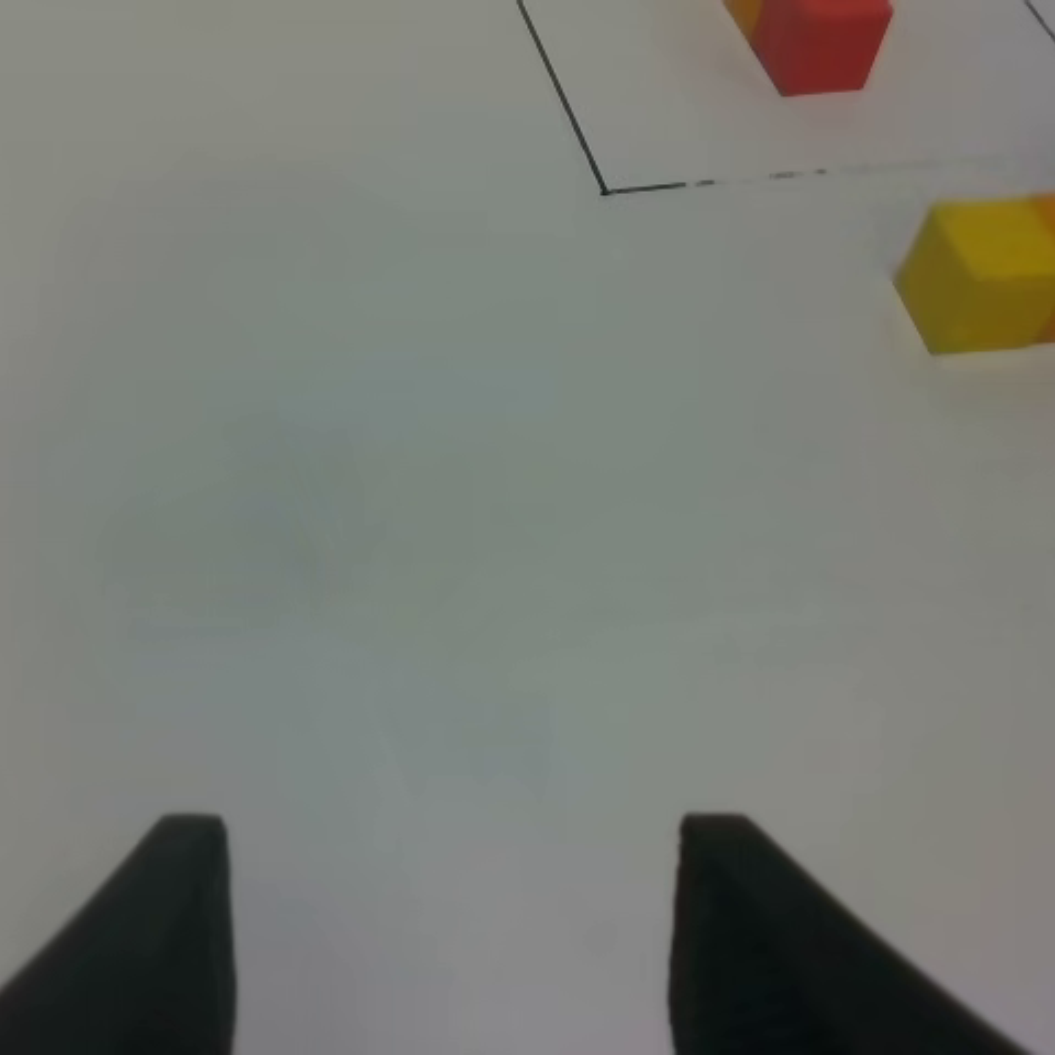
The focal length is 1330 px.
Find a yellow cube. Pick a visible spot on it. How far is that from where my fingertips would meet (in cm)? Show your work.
Where the fingertips would meet: pixel (465, 860), depth ≈ 12.4 cm
Yellow cube: pixel (981, 275), depth ≈ 47.6 cm
Forward = object depth − fingertip depth = 47.6 − 12.4 = 35.2 cm
Right of the fingertips ≈ 19.2 cm
Down from the fingertips ≈ -12.2 cm
Distance = √(forward² + right² + down²) = √(35.2² + 19.2² + (-12.2)²) = 41.9 cm
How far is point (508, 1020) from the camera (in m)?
0.332
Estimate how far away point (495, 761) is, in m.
0.376
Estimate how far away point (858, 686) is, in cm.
40.2
